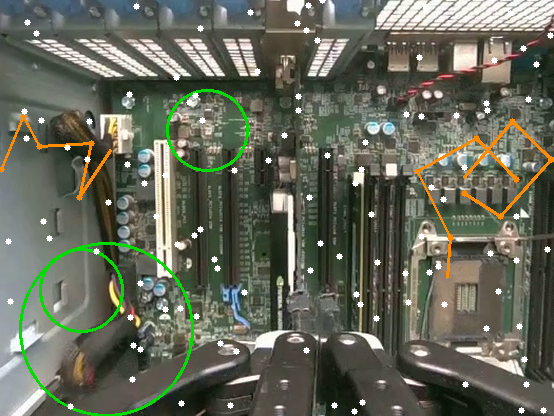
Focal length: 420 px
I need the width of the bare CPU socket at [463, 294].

48mm

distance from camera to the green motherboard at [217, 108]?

266mm

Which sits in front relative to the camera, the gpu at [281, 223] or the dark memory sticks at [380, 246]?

The gpu

